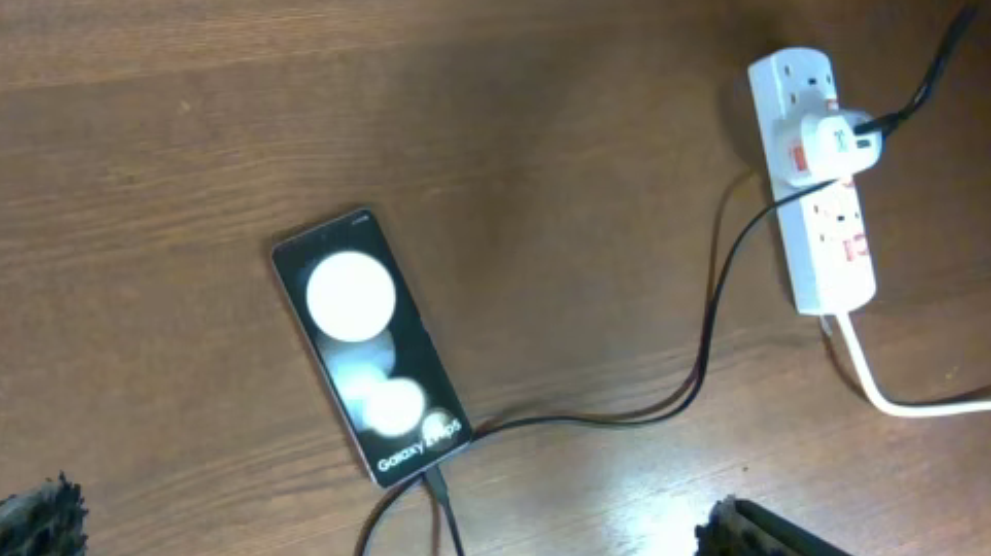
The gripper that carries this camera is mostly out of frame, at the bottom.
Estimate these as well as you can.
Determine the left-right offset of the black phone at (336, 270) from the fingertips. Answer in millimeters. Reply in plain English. The sideways correction needed to align the end effector with the black phone at (336, 270) is 42 millimetres left.
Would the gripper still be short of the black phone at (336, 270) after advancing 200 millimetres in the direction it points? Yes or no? yes
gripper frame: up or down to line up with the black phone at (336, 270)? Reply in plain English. In the gripper's frame, the vertical direction toward the black phone at (336, 270) is down.
